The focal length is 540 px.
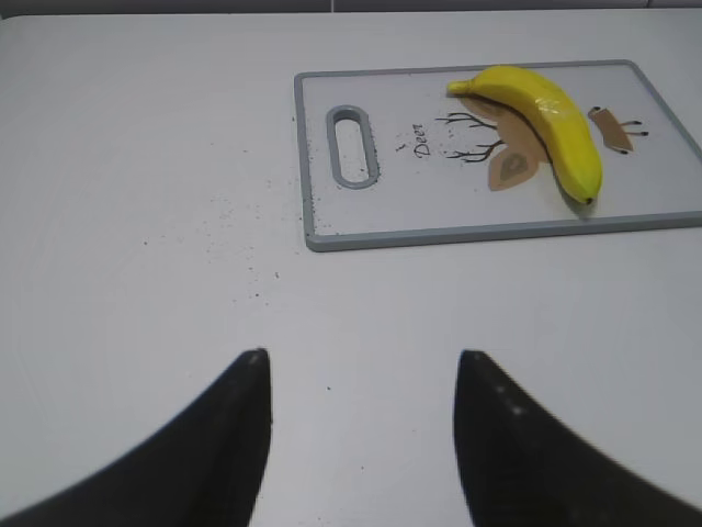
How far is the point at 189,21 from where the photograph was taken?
628 millimetres

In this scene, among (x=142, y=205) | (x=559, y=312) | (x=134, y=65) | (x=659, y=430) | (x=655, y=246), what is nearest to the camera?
(x=659, y=430)

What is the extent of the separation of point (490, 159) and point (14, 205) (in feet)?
1.33

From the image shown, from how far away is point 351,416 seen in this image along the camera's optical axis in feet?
1.11

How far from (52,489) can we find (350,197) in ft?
0.94

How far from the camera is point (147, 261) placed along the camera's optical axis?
1.358 feet

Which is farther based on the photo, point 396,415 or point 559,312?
point 559,312

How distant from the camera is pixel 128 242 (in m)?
0.43

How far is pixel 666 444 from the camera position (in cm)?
32.5

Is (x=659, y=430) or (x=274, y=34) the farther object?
(x=274, y=34)

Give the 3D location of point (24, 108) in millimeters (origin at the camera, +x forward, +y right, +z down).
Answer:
(532, -323, -138)

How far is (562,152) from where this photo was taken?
1.430ft

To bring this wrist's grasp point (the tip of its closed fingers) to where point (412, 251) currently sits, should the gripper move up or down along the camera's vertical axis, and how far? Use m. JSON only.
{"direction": "up", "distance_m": 0.030}

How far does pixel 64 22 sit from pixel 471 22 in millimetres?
470

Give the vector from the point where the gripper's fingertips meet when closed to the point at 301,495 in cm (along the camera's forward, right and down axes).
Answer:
(19.0, -3.2, 10.9)

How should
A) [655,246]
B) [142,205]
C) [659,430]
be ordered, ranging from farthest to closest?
[142,205] > [655,246] > [659,430]

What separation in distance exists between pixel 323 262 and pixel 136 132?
237mm

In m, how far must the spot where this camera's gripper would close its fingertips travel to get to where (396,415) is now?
0.23

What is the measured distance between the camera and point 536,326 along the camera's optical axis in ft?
1.23

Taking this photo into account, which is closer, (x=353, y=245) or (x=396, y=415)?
(x=396, y=415)

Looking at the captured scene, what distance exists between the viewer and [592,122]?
0.50m

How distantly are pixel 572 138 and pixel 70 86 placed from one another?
19.10 inches

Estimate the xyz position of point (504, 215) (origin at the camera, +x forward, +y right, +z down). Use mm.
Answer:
(435, 121, -26)

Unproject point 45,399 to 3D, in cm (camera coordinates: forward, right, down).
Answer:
(34.7, -19.7, 9.6)

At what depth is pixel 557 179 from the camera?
1.498 feet

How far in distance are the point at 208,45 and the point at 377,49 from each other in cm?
18.6

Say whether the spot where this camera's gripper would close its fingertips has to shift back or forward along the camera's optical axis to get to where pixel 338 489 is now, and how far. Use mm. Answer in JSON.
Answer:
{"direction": "forward", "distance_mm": 191}
